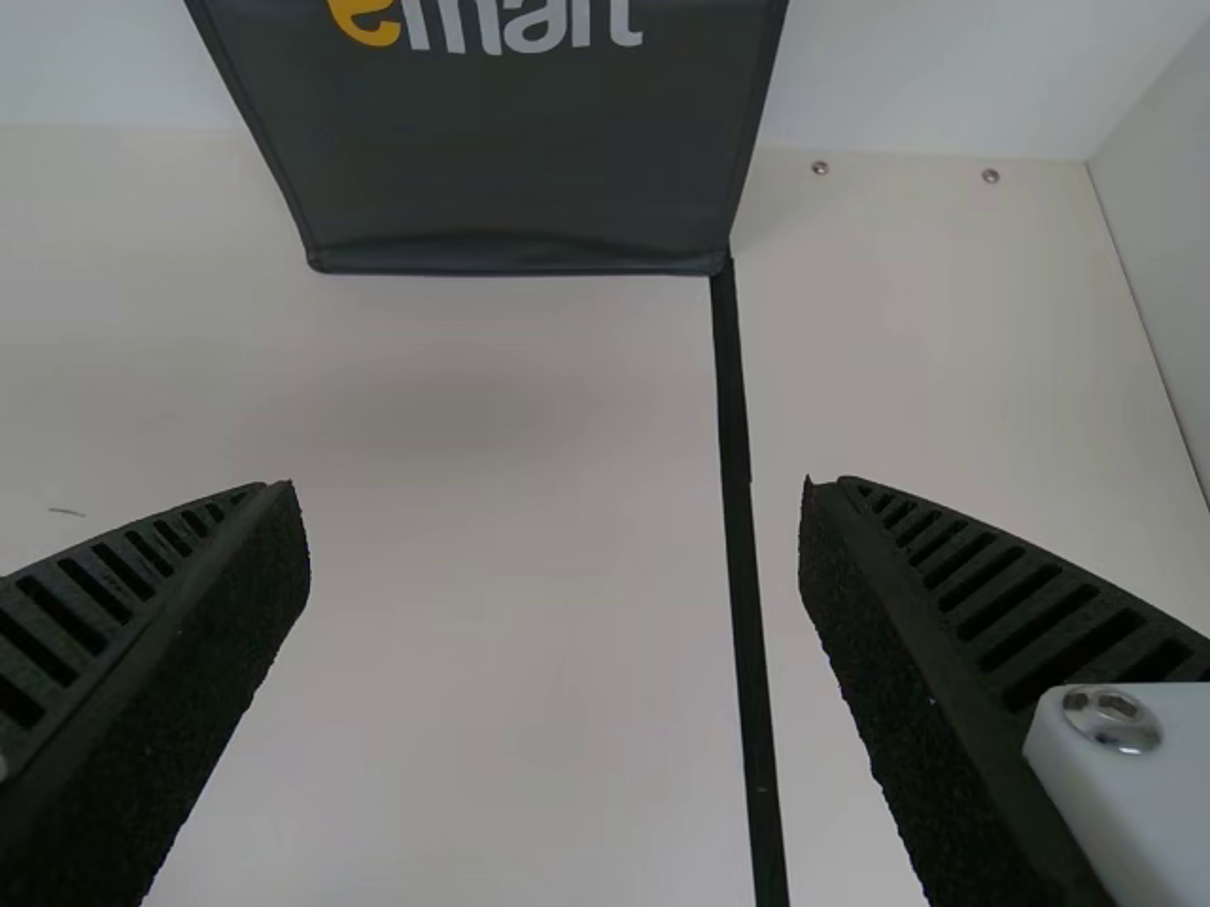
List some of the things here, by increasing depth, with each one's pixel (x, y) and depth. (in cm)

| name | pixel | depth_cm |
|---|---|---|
| dark gray emart bag | [399, 136] | 41.6 |
| black strap | [751, 664] | 42.3 |

